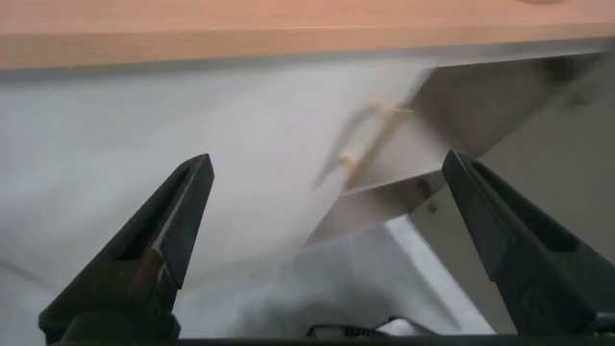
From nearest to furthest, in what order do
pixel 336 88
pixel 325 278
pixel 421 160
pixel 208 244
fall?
pixel 336 88 < pixel 208 244 < pixel 421 160 < pixel 325 278

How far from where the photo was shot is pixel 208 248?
48.2cm

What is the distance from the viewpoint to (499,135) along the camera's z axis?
2.000ft

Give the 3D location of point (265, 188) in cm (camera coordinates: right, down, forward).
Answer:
(-4.9, 1.4, 37.9)

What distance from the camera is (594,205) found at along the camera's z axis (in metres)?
0.515

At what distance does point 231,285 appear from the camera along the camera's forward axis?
81.4cm

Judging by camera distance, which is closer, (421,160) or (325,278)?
(421,160)

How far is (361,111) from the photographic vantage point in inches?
12.17

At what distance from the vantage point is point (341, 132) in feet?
1.090

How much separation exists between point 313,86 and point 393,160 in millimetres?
410

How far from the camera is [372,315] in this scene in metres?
0.873

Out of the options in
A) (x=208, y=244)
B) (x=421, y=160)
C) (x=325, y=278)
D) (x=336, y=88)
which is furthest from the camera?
(x=325, y=278)

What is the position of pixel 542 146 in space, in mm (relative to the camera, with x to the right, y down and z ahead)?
(416, -54, 546)

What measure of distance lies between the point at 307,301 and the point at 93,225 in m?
0.652

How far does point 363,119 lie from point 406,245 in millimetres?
792

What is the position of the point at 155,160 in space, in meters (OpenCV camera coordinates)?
(-0.123, -0.014, 0.253)

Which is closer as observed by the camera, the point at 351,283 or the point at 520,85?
the point at 520,85

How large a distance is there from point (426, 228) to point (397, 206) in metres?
0.100

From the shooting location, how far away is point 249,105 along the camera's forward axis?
0.242m

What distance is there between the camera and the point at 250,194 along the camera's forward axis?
0.377 metres

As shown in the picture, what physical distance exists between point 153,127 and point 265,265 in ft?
1.786

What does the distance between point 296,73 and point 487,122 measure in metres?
0.544

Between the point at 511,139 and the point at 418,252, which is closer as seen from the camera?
the point at 511,139
